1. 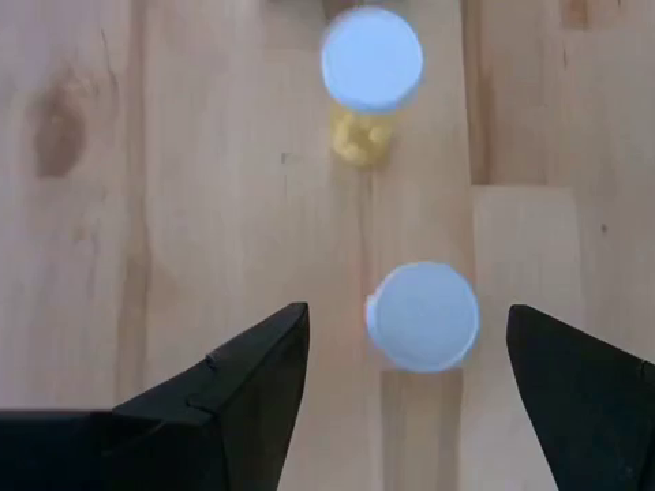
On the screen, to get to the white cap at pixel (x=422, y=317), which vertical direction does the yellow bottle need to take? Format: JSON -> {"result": "down"}
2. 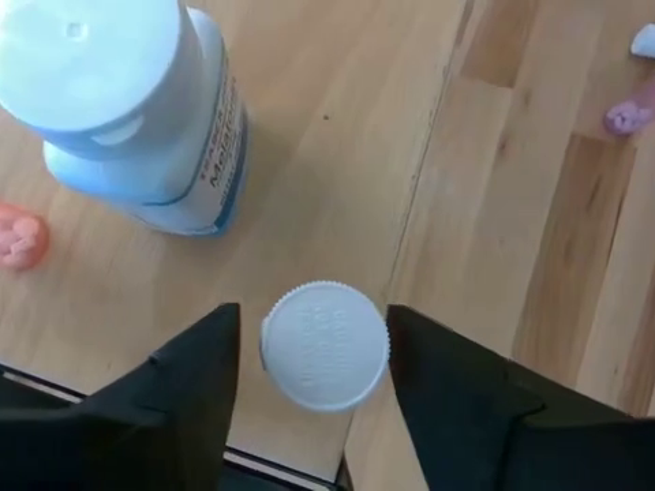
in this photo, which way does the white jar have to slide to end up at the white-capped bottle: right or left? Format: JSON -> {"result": "right"}
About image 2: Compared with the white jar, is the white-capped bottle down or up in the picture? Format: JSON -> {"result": "down"}
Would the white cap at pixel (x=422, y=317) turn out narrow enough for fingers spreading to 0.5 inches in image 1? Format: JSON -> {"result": false}
